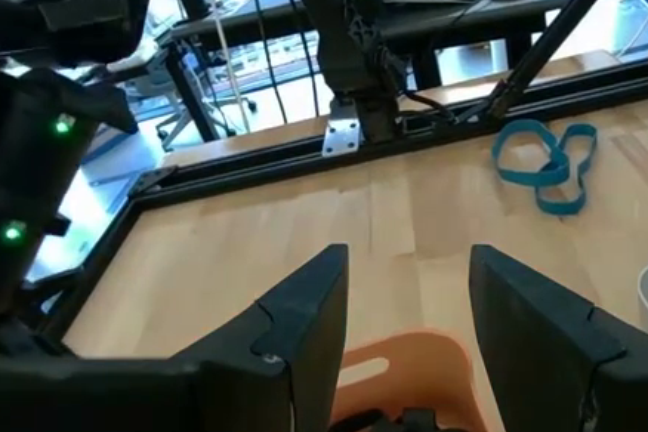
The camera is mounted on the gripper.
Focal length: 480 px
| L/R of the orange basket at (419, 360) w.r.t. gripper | Right |
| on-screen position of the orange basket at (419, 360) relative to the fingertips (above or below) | Below |
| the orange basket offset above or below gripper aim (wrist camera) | Down: 152mm |
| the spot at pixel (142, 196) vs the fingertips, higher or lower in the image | Higher |
